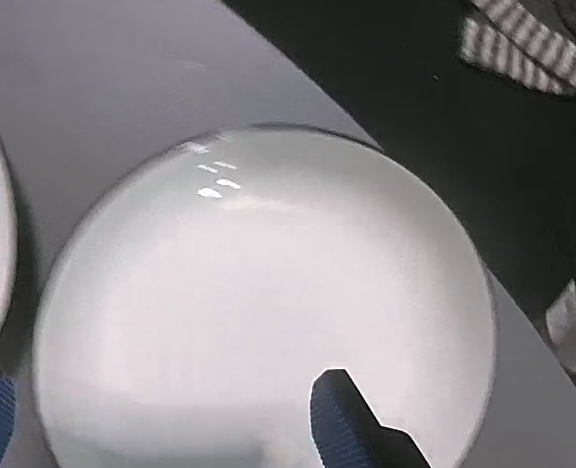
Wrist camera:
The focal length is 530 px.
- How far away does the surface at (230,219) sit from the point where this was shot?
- 188 mm.
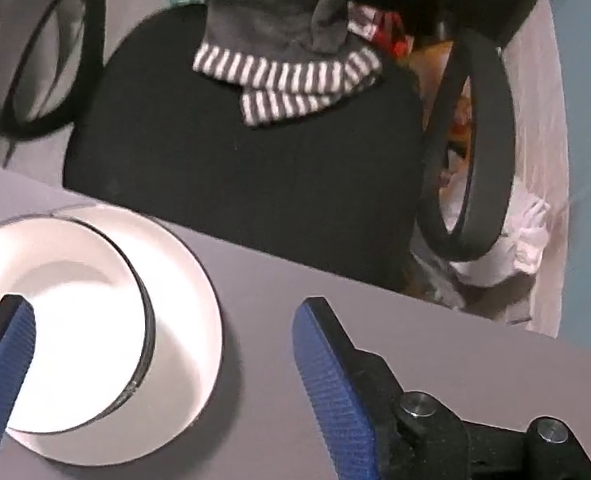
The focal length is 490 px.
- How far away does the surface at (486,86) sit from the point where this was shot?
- 499 mm.
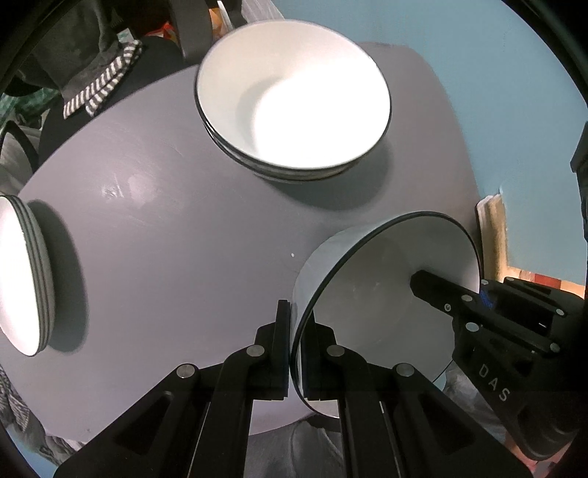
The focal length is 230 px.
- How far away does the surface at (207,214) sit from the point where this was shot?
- 164 mm.
